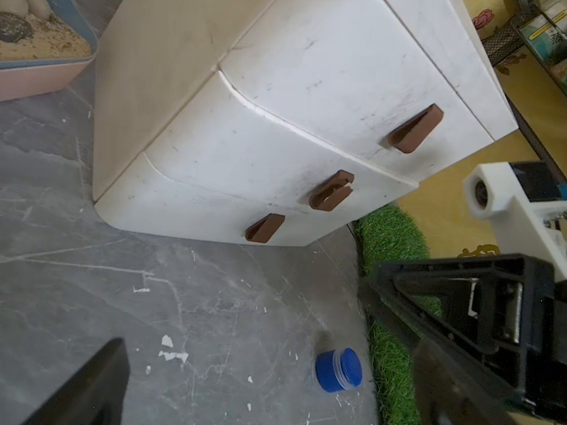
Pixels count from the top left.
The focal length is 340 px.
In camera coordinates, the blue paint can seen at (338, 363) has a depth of 13 in.
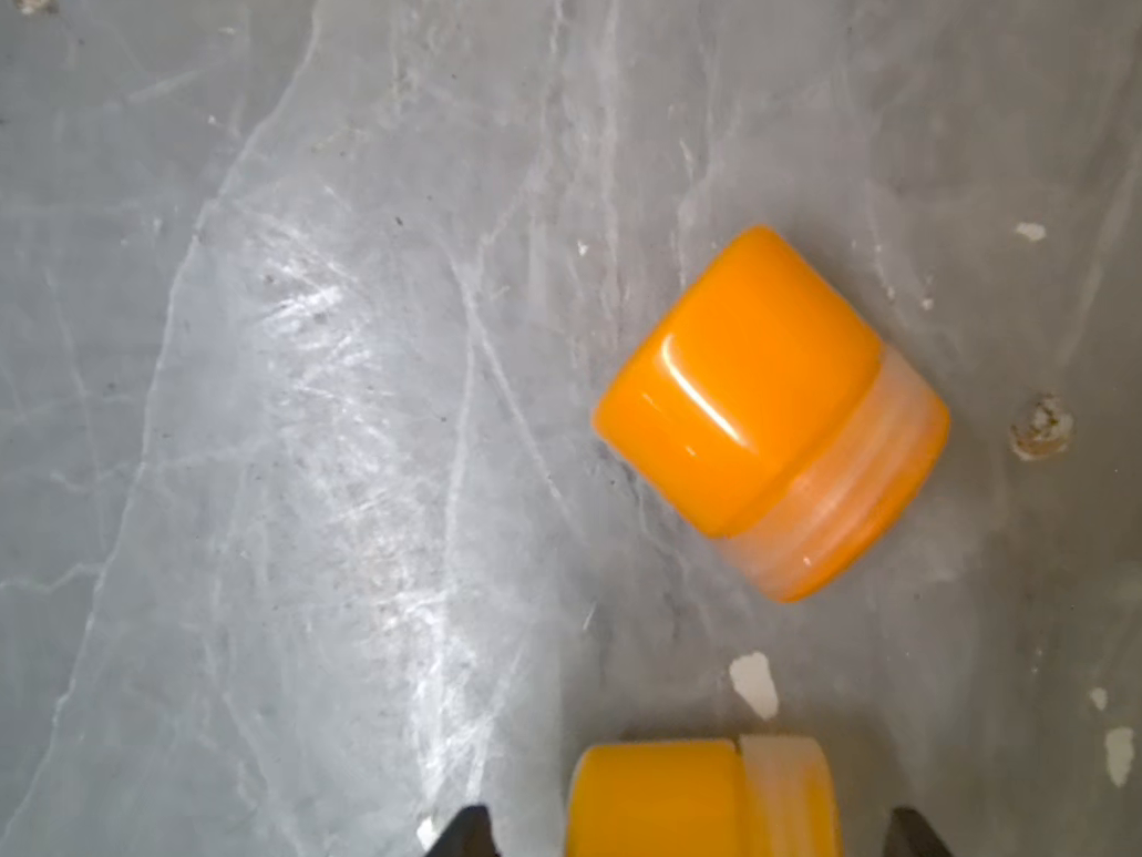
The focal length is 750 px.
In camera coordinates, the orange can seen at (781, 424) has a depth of 4 in.
